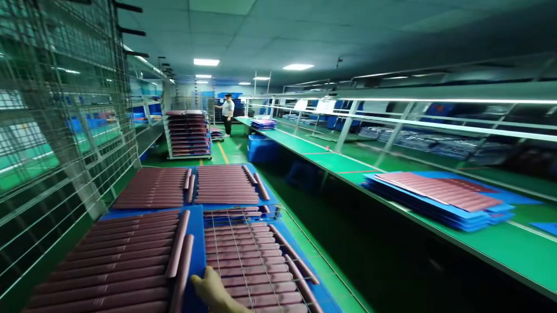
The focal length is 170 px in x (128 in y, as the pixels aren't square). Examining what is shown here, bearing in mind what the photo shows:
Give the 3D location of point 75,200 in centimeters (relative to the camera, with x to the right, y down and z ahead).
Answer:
(-59.6, 18.0, 37.5)

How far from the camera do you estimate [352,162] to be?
1.99 m

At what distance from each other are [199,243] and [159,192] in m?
0.43

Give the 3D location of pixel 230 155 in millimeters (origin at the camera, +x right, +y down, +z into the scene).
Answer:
(-1148, -28, 4041)

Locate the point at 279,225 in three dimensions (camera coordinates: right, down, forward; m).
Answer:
(-0.001, 0.374, 0.736)

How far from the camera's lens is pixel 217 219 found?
2.379 feet

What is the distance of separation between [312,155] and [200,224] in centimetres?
169.1

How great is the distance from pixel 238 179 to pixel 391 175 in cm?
117.8

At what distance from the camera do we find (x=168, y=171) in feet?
3.04

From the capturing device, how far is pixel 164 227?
0.49 m

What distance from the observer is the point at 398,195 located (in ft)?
4.22

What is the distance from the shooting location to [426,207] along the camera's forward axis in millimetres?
1194

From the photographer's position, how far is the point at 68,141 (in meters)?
0.35

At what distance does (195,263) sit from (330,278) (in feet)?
4.35

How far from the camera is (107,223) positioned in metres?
0.45

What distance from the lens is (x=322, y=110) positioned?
217.0cm
